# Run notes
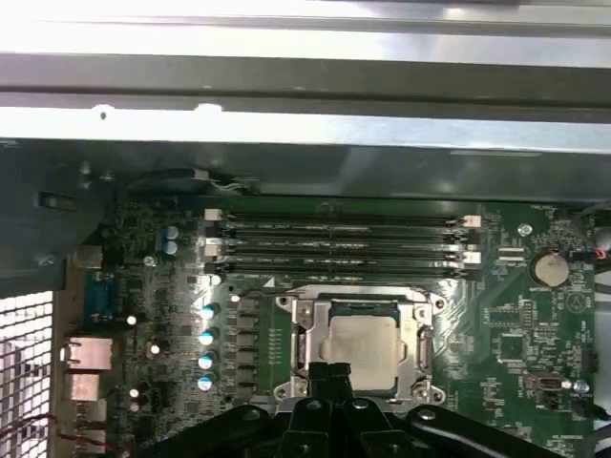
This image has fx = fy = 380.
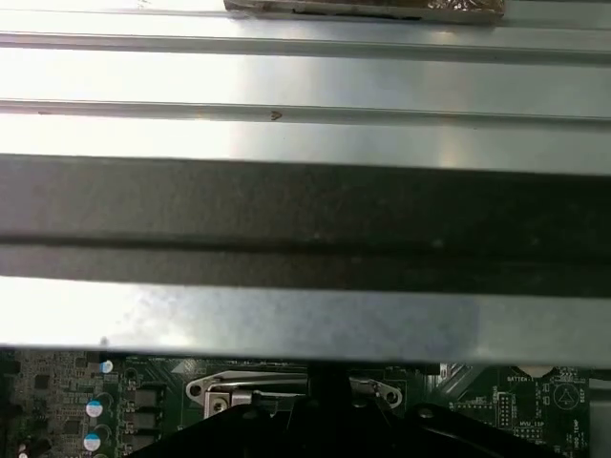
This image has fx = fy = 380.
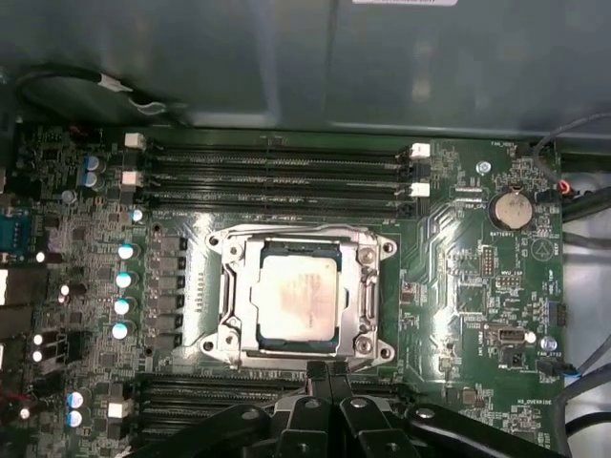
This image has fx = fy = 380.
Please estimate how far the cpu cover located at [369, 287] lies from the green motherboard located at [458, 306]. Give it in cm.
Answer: 5.0 centimetres
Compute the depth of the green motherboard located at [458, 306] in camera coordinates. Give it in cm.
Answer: 20.3 centimetres
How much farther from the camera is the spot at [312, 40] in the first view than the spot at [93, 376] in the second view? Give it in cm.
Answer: 7.9 centimetres
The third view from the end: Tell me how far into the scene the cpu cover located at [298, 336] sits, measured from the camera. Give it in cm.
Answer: 22.4 centimetres
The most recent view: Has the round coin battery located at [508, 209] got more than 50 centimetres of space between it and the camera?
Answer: No
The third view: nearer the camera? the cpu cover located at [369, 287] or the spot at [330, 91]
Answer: The spot at [330, 91]
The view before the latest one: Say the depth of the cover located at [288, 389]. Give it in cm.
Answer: 17.9 centimetres
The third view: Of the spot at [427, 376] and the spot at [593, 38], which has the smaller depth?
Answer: The spot at [593, 38]
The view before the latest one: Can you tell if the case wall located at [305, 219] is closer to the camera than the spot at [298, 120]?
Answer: Yes
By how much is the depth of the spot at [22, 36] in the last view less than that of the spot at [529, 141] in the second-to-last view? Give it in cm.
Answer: 8.1 centimetres
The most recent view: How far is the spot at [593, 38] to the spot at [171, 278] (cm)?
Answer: 19.8 centimetres
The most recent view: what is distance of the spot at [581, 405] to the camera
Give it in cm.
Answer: 21.1 centimetres
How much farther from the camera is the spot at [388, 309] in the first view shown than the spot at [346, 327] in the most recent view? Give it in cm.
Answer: 3.1 centimetres
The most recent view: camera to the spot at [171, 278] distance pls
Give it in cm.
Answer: 19.7 centimetres
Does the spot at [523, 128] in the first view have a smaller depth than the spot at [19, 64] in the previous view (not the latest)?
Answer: Yes
